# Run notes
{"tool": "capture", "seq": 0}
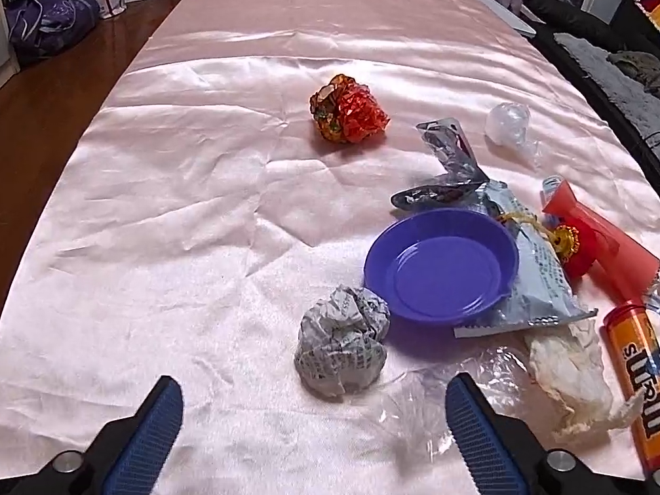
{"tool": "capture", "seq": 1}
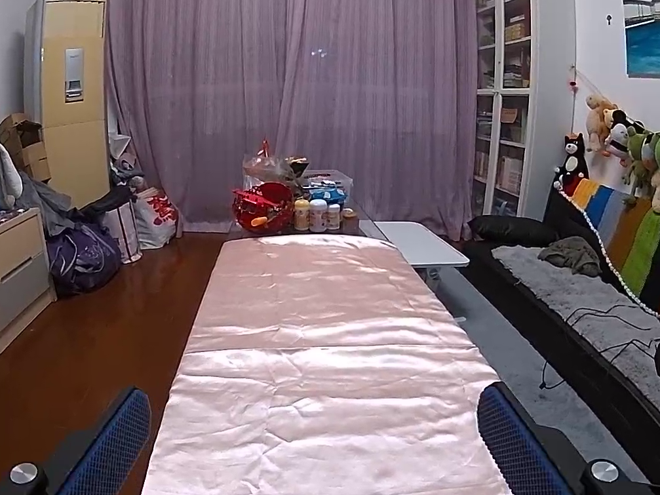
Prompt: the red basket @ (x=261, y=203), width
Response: about 8.2 inches

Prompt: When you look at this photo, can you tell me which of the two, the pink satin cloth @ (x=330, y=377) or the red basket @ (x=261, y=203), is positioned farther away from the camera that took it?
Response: the red basket

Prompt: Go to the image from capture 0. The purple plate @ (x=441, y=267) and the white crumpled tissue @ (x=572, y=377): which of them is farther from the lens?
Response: the purple plate

